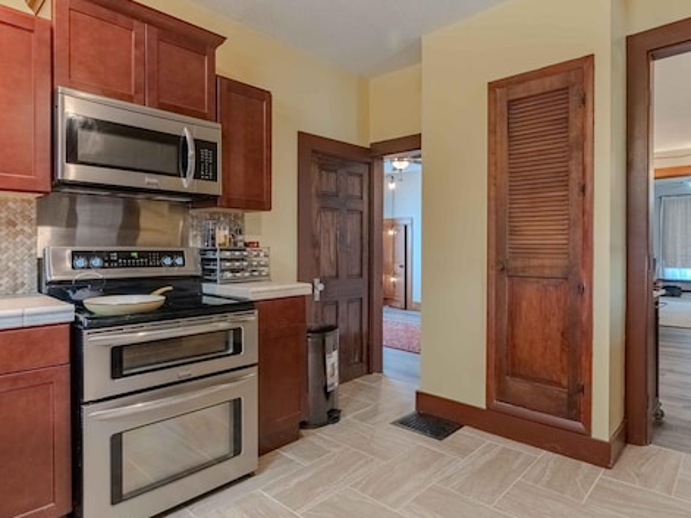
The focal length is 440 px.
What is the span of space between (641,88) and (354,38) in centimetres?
206

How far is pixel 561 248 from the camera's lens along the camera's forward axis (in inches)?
102

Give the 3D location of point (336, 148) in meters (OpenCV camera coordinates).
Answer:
(-0.07, -0.99, 3.91)

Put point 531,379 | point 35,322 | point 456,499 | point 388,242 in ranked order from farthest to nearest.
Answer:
point 388,242, point 531,379, point 456,499, point 35,322

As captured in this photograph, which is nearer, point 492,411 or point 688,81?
point 492,411

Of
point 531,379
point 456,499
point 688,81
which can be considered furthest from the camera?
point 688,81

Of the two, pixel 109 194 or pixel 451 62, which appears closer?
pixel 109 194

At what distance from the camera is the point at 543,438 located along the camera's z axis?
264 centimetres

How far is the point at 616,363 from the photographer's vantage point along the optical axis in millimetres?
2539

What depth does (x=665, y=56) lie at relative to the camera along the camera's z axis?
2.60 metres

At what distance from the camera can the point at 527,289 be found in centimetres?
274

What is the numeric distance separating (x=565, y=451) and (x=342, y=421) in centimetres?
147

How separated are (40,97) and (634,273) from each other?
10.9 ft

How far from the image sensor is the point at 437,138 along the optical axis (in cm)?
322

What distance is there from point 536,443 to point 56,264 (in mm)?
2905

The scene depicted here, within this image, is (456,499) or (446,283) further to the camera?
(446,283)

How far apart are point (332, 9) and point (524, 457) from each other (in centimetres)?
315

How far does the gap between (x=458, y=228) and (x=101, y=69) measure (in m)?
2.31

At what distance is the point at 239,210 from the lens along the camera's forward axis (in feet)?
10.1

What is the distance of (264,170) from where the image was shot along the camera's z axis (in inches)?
118

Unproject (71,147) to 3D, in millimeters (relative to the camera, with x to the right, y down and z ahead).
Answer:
(-1251, -513, 2089)

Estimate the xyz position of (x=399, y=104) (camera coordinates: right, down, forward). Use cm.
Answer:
(52, -143, 401)

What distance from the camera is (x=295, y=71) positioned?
11.9 ft
